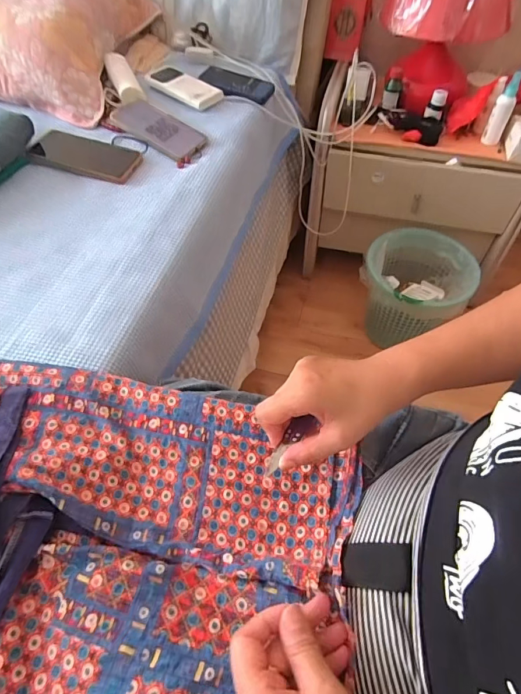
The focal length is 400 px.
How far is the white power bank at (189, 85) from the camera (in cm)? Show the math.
Edges: (151, 72), (216, 104)
Actual span across the line of sight ≈ 13.8 cm
Apparent span = √((216 - 151)² + (104 - 72)²) = 72 px
Depth = focal length × actual span / apparent span = 400 × 13.8 / 72 = 76.7 cm
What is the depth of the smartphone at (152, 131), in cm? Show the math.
Edges: (119, 105), (199, 151)
Actual span across the line of sight ≈ 16.1 cm
Apparent span = √((199 - 119)² + (151 - 105)²) = 92 px
Depth = focal length × actual span / apparent span = 400 × 16.1 / 92 = 70.0 cm
